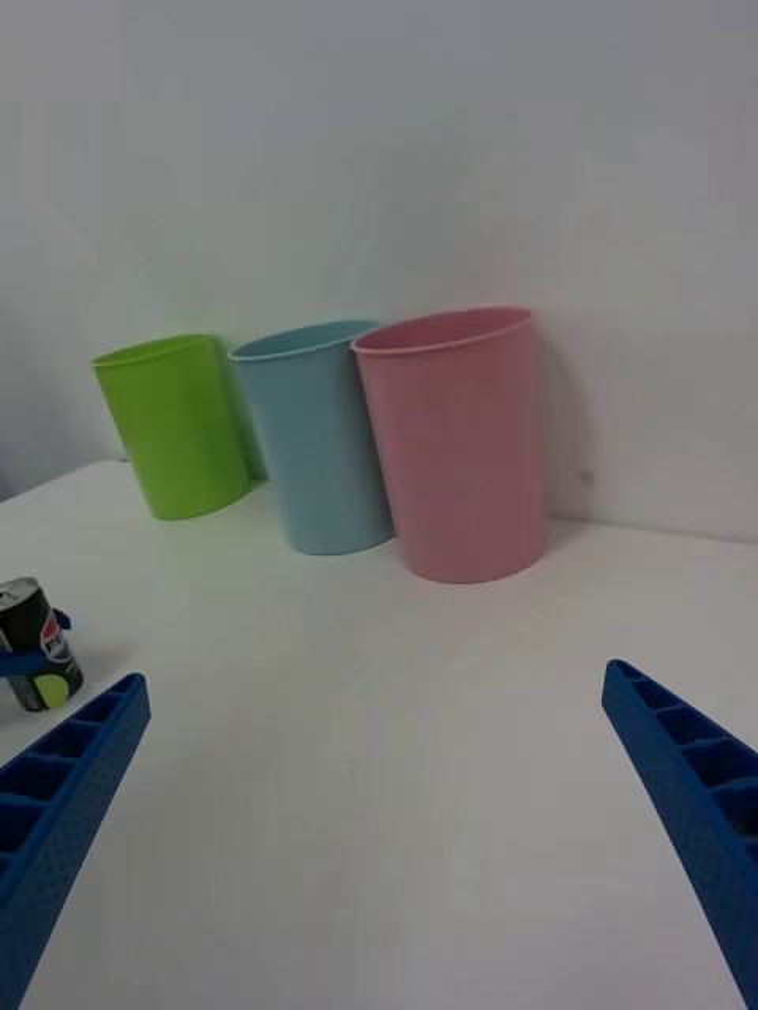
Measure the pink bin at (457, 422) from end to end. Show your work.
Physical span ≈ 24.9 cm
Edges: (439, 314), (492, 578)
Span in pixels = √((492 − 439)² + (578 − 314)²) = 269 px
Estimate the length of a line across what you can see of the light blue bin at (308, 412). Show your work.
Physical span ≈ 24.9 cm
Edges: (300, 328), (345, 552)
Span in pixels = √((345 − 300)² + (552 − 328)²) = 228 px
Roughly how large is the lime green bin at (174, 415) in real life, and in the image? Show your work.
Physical span ≈ 24.4 cm
Edges: (152, 341), (203, 512)
Span in pixels = √((203 − 152)² + (512 − 341)²) = 178 px
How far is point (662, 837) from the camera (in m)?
0.322
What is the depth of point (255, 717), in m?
0.464
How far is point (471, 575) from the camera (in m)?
0.553
